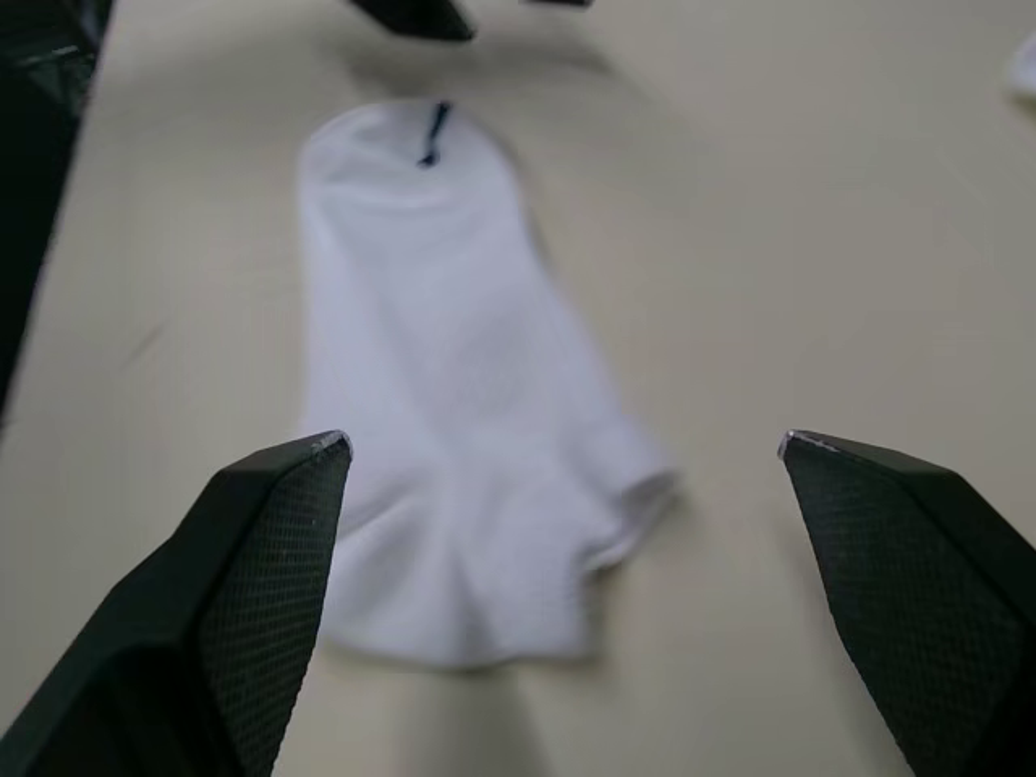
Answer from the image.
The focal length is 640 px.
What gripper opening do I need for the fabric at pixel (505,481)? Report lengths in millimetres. That'd be about 83 millimetres.
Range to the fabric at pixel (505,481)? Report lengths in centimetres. About 14.9 centimetres from the camera.
